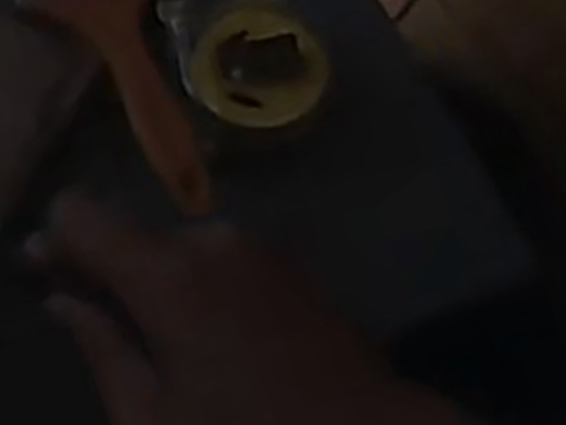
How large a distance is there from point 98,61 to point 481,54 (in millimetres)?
401

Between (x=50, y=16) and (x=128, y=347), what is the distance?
0.555 feet

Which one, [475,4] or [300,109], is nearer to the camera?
[300,109]

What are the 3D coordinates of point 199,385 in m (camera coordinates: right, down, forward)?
(-0.027, 0.056, 0.421)

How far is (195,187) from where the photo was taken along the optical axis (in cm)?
48.1

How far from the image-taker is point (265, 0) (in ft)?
1.75

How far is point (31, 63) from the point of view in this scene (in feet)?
1.67

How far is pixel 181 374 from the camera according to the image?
0.42 meters

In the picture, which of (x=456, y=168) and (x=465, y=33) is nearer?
(x=456, y=168)

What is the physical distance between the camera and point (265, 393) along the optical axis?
0.42m

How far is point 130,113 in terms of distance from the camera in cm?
50.1

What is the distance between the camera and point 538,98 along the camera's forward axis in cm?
82.1

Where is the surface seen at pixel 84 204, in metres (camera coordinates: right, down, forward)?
(-0.066, -0.003, 0.423)

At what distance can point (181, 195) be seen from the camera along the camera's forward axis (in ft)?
1.57

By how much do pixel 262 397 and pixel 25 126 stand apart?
0.15 metres

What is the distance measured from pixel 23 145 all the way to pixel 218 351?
0.13 m

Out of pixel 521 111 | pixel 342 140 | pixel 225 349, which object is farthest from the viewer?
pixel 521 111

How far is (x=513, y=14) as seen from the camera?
836 millimetres

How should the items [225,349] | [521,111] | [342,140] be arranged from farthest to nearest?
1. [521,111]
2. [342,140]
3. [225,349]

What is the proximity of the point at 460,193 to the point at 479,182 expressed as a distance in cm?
1.4

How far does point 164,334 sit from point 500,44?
0.48 m

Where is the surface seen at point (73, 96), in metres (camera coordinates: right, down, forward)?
(-0.083, -0.046, 0.505)

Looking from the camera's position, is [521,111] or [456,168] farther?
[521,111]
